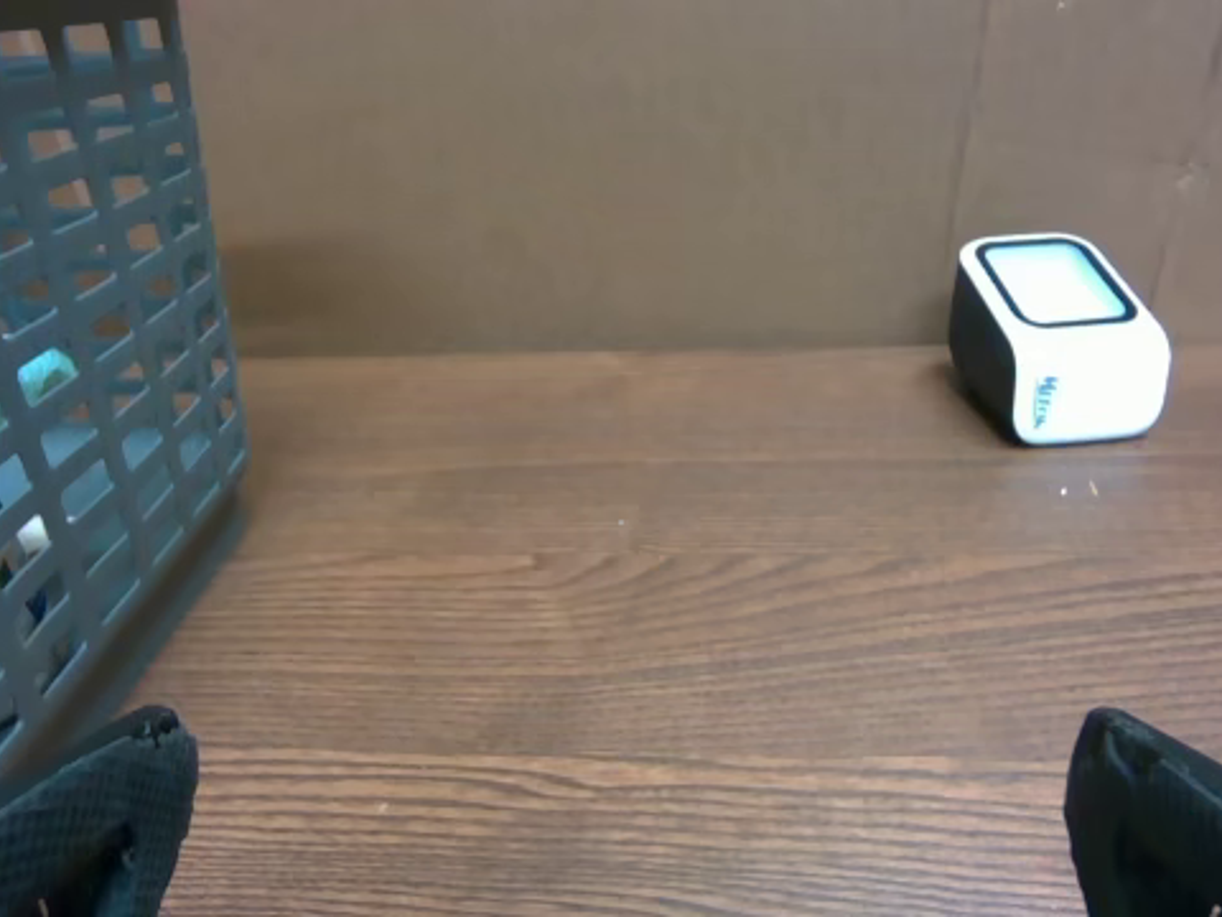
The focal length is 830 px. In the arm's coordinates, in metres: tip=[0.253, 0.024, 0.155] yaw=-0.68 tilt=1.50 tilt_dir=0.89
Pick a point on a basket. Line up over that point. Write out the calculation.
Basket: at (26, 424)
Going straight down, the gripper lands: below the picture
Error right in the picture ~ -0.190 m
Error up in the picture ~ 0.164 m
Picture right, in the arm's axes = (cos(yaw), sin(yaw)) = (cos(-0.68), sin(-0.68)) = (0.778, -0.629)
Picture up, in the arm's axes = (-sin(yaw), cos(yaw)) = (0.629, 0.778)
Move = error right * picture right + error up * picture up = -0.190 * (0.778, -0.629) + 0.164 * (0.629, 0.778) = (-0.045, 0.247) m
Goal = tip + move = (0.253, 0.024) + (-0.045, 0.247) = (0.208, 0.271) m
Distance to move = sqrt((-0.045)**2 + 0.247**2) = 0.251 m
Lined up to begin with (within 0.02 m)? 0.251 >= 0.02, so no
